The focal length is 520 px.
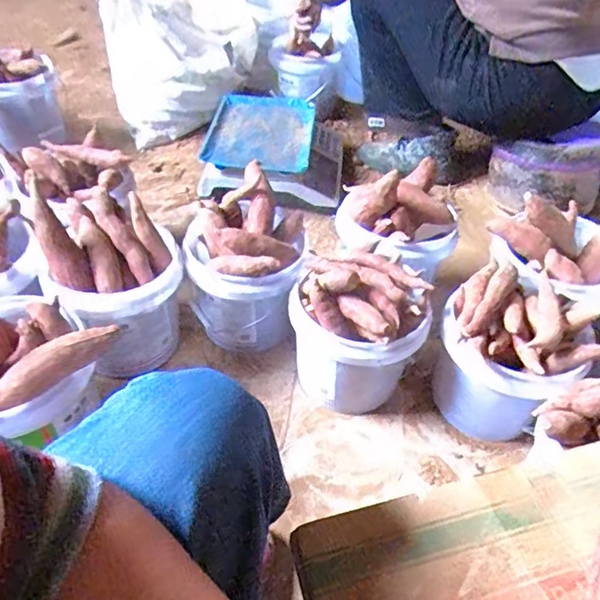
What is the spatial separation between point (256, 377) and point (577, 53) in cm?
97.1

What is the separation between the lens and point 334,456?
815 mm

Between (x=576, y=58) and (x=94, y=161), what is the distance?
102.7 centimetres

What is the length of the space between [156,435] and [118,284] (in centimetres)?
55.7

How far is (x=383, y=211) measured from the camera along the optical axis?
0.874 m

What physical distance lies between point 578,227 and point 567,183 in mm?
317

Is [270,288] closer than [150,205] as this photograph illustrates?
Yes

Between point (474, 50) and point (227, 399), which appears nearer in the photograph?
point (227, 399)

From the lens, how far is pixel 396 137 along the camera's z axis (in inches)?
56.75

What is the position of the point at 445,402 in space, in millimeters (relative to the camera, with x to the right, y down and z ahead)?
(241, 170, 867)

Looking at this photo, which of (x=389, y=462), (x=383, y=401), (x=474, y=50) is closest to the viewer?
(x=389, y=462)

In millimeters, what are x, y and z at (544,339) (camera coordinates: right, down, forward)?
(325, 53, 695)

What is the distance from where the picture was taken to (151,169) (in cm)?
133.7

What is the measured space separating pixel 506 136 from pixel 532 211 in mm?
468

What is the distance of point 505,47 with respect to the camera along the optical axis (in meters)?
1.099

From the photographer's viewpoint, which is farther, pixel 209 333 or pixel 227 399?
pixel 209 333

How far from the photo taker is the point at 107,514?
0.267m

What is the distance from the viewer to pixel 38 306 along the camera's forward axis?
0.704m

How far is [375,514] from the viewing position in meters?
0.431

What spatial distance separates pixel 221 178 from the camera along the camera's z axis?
3.937 feet

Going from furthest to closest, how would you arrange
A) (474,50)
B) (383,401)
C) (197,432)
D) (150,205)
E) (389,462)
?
(150,205), (474,50), (383,401), (389,462), (197,432)

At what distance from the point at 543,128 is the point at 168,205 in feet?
2.915

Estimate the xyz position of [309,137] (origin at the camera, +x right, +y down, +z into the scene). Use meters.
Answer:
(0.024, -0.394, 1.267)
